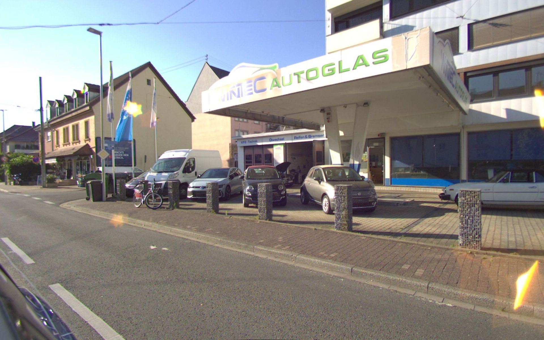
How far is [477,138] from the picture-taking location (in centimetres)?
1385

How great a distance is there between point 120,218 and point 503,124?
54.7 ft

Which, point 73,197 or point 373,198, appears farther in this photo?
point 73,197

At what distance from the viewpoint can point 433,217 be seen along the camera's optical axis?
7953 millimetres

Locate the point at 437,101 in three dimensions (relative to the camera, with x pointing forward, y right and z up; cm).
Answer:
(1159, 694, 271)

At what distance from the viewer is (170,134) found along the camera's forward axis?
33.7 metres

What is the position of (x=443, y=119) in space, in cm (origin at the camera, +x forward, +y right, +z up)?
(1411, 879, 241)

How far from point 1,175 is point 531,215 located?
54840 millimetres

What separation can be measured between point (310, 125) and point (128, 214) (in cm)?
1122

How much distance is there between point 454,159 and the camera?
14462 millimetres

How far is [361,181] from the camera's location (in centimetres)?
890

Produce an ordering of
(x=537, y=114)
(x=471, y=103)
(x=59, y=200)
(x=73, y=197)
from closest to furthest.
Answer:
1. (x=537, y=114)
2. (x=471, y=103)
3. (x=59, y=200)
4. (x=73, y=197)

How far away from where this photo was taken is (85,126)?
95.3ft

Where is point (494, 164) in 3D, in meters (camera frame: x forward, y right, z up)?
(13.43, 10.78, 0.23)

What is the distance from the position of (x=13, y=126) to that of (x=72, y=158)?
51909mm

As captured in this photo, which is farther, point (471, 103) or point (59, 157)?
point (59, 157)

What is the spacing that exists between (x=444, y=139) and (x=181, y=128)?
28.5 m

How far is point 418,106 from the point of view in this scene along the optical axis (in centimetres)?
1258

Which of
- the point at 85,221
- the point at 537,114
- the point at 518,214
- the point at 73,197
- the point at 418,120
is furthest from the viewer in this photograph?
the point at 73,197

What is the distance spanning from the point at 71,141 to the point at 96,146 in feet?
22.3

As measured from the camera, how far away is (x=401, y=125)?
1538 centimetres

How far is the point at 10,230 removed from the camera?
304 inches

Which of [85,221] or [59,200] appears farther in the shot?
[59,200]
